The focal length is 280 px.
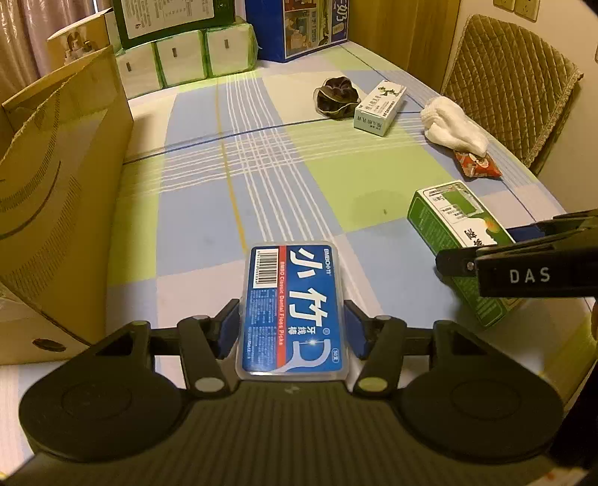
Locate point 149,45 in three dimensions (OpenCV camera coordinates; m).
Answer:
(-0.236, -0.319, 0.338)

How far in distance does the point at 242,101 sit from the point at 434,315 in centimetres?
35.6

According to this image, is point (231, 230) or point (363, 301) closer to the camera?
point (363, 301)

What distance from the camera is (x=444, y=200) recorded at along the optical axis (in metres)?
0.19

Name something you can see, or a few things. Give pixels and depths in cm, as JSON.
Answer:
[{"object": "dental floss pick box", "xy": [293, 310], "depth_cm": 13.6}, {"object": "cardboard box", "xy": [56, 209], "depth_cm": 12.8}]

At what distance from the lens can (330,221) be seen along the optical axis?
22.2 cm

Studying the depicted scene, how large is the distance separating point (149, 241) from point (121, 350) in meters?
0.15

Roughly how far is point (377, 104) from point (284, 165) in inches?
5.84

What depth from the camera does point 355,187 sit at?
0.811ft

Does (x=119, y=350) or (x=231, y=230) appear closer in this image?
(x=119, y=350)

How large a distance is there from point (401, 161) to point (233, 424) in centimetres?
28.8

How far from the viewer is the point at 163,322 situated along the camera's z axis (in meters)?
0.17

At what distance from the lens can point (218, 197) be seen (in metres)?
0.24

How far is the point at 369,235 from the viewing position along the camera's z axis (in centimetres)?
21.3

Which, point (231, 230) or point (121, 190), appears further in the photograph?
point (121, 190)

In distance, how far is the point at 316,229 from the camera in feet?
0.71

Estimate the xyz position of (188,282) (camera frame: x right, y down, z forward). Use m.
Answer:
(-0.073, 0.032, 0.187)

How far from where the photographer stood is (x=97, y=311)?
0.16 metres
